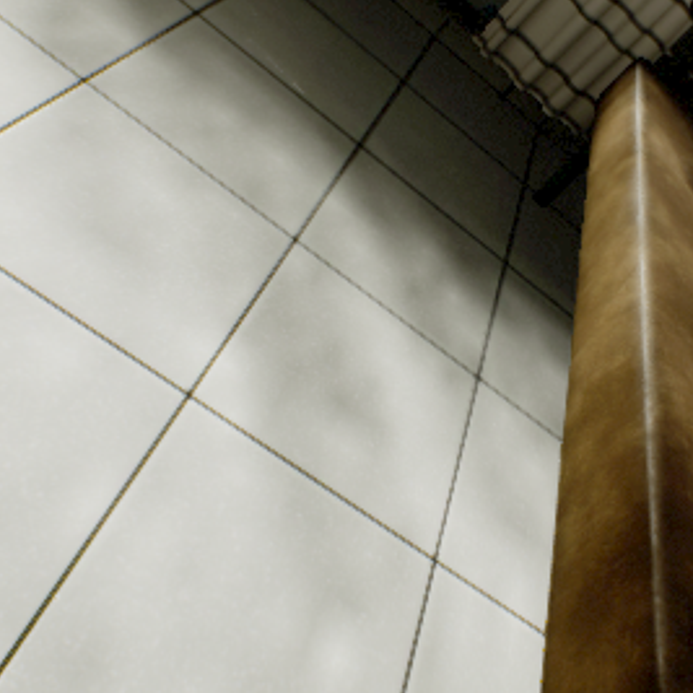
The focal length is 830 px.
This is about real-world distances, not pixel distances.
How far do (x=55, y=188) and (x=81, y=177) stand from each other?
6 cm

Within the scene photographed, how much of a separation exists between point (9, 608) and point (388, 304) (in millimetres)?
963

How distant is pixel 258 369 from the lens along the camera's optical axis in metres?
1.49

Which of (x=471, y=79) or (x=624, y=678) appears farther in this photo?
(x=471, y=79)

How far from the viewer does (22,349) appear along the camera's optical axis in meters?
1.27

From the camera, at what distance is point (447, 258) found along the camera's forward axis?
206 centimetres

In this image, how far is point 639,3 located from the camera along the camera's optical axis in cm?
248

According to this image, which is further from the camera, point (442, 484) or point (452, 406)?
point (452, 406)

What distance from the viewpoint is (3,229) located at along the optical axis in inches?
53.9

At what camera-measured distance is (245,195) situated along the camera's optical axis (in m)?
1.75

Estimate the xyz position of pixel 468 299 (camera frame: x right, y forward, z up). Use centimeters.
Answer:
(31, 200, 12)

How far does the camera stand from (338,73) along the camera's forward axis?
229 cm

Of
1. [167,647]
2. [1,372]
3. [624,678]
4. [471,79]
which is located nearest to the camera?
[624,678]

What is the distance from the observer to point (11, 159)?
146cm

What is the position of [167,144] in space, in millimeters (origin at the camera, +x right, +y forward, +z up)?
(-342, 1704, 410)

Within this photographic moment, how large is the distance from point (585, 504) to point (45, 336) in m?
0.81

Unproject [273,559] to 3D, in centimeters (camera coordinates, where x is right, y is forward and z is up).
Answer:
(-9, 129, -31)

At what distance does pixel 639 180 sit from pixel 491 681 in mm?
974

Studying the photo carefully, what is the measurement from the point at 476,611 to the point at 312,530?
1.09ft

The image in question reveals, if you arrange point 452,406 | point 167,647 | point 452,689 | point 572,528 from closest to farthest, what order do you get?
point 572,528, point 167,647, point 452,689, point 452,406

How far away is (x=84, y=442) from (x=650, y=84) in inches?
65.5

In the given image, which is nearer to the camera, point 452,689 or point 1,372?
point 1,372

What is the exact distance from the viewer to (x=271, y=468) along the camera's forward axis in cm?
139
